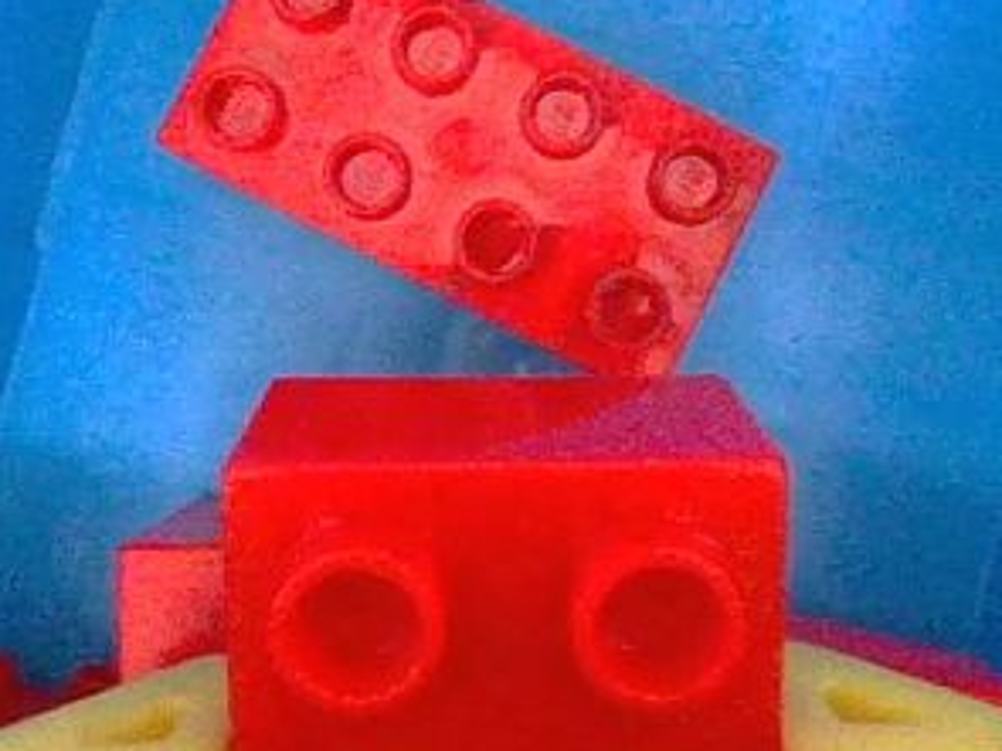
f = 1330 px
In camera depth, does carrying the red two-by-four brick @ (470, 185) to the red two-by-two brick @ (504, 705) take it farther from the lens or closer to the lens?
Closer.

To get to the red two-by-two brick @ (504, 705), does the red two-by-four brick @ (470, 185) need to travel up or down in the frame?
Down.

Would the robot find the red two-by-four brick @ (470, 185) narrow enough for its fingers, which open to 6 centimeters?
Yes.

